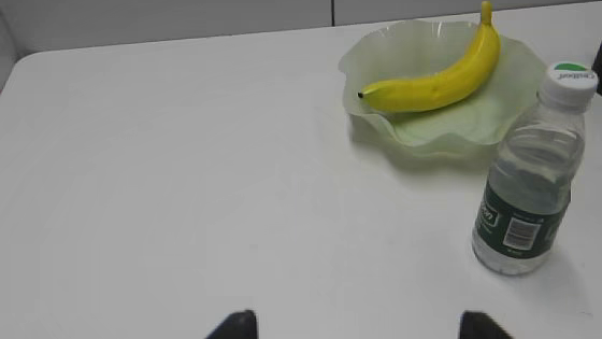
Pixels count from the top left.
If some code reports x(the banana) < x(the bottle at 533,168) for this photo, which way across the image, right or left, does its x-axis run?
Right.
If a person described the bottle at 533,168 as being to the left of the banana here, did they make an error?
Yes.
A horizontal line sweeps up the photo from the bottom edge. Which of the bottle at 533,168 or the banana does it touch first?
The bottle.
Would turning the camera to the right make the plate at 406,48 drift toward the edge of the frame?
No.
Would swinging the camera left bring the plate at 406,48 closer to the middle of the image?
No.
